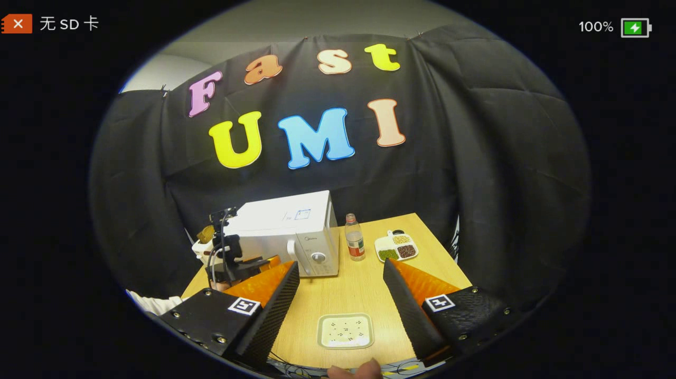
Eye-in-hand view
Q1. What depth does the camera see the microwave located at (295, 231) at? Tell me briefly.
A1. I'd say 44.3 cm.

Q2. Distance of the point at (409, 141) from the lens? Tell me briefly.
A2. It's roughly 82.5 cm from the lens.

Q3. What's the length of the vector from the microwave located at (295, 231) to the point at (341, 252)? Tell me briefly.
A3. They're about 28.4 cm apart.

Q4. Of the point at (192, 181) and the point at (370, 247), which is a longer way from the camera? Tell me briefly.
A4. Probably the point at (192, 181).

